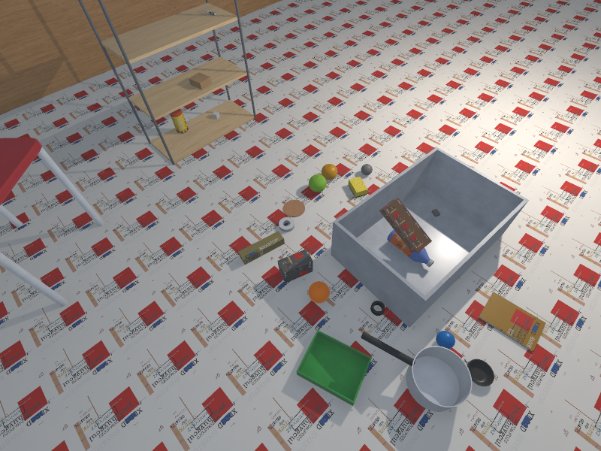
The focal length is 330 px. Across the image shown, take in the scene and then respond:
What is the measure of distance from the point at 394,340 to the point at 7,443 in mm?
1238

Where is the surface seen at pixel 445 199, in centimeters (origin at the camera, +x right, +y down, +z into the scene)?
(65.6, -11.8, 151.1)

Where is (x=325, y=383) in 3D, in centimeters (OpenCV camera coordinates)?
(8.0, 50.5, 106.5)

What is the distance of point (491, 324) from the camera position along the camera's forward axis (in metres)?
1.155

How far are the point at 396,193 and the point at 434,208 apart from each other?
22.5 cm

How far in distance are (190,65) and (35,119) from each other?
1.013 meters

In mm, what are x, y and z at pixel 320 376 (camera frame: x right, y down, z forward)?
(64, 490, 1078)

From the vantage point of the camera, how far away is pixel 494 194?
1297 millimetres

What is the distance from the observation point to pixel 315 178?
1521 millimetres

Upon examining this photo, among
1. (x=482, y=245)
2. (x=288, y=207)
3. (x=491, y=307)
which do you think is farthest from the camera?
(x=288, y=207)

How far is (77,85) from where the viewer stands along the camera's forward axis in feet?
7.343

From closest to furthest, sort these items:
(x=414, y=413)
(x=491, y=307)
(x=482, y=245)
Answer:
(x=414, y=413)
(x=482, y=245)
(x=491, y=307)

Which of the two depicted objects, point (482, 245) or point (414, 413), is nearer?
point (414, 413)

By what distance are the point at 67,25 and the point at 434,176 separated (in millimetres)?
2333

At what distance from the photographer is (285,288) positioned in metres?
1.277

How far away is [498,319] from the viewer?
116.4 cm

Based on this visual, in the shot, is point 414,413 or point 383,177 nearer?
point 414,413

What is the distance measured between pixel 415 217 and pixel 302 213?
0.497m

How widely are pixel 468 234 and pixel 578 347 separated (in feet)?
1.689

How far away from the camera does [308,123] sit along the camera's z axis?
6.213 feet

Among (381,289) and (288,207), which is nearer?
(381,289)

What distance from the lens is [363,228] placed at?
1383 mm

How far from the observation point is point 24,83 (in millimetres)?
2057
